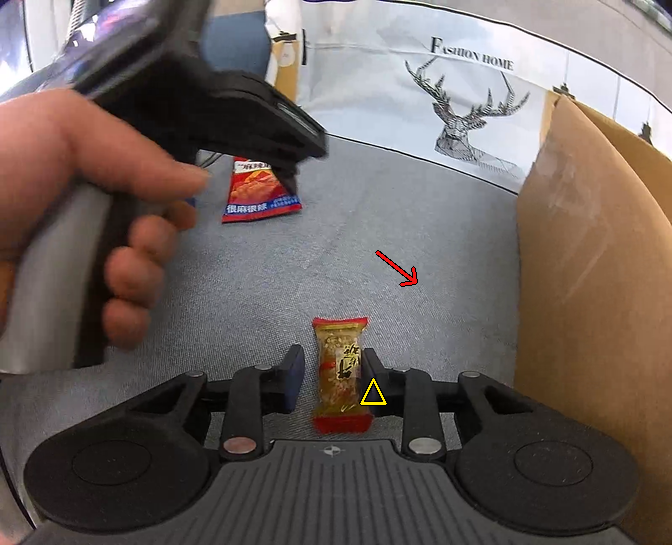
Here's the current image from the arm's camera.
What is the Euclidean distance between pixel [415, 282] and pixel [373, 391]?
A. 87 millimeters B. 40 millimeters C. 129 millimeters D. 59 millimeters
C. 129 millimeters
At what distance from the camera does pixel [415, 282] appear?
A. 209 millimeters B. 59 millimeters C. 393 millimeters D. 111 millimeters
A. 209 millimeters
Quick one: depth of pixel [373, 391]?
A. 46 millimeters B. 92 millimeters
B. 92 millimeters
